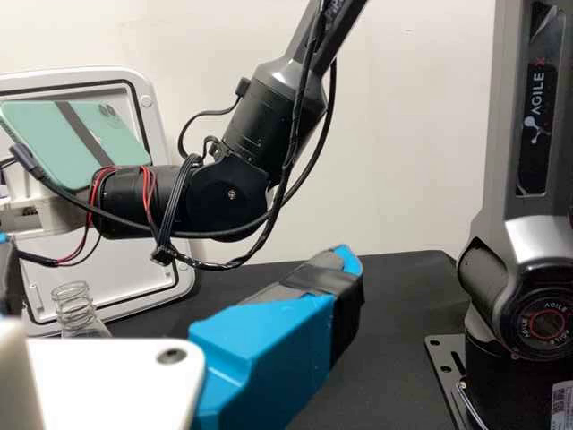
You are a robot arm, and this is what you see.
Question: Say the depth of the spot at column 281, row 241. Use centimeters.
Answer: 77.5 cm from the camera.

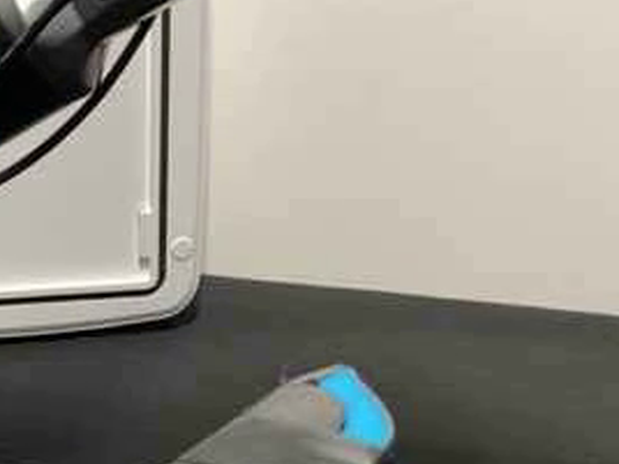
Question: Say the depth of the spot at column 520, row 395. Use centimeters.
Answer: 67.0 cm from the camera.

